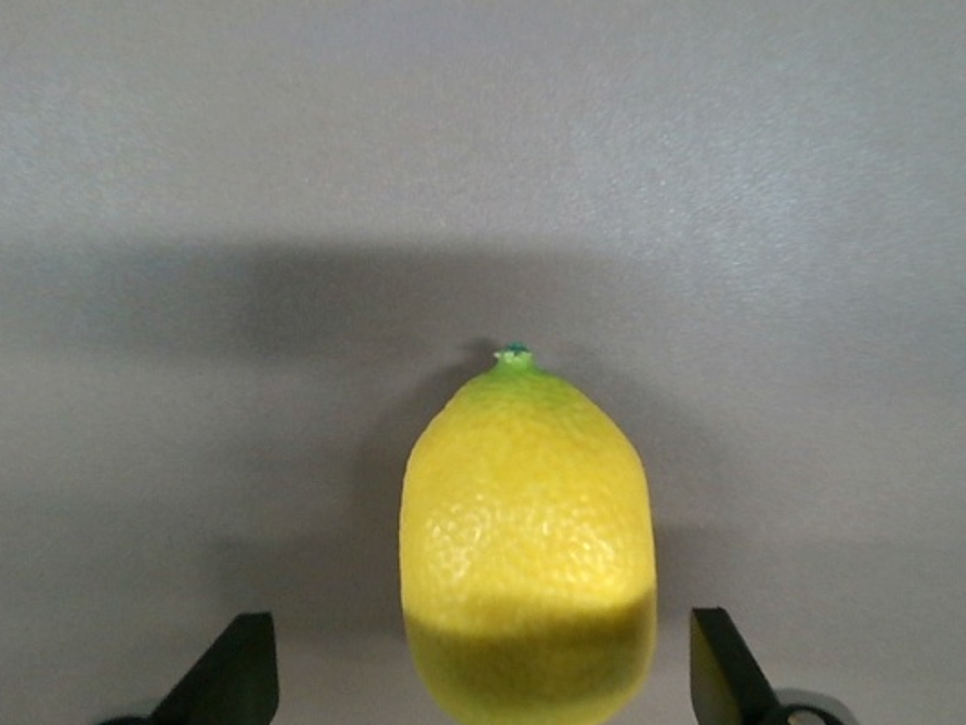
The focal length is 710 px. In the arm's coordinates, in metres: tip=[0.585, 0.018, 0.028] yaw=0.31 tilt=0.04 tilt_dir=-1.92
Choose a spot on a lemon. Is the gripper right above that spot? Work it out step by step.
Lemon: at (529, 561)
Spot straight below the gripper: (484, 620)
Gap right in the picture ≈ 0.010 m
Gap up in the picture ≈ 0.026 m
Picture right, in the arm's axes = (cos(yaw), sin(yaw)) = (cos(0.31), sin(0.31)) = (0.952, 0.305)
Picture up, in the arm's axes = (-sin(yaw), cos(yaw)) = (-0.305, 0.952)
Move = gap right * picture right + gap up * picture up = 0.010 * (0.952, 0.305) + 0.026 * (-0.305, 0.952) = (0.002, 0.028) m
New position = tip + move = (0.585, 0.018) + (0.002, 0.028) = (0.587, 0.046) m
Distance to move = sqrt(0.002^2 + 0.028^2) = 0.028 m
Lined up (within 0.02 m)? 0.028 >= 0.02, so no
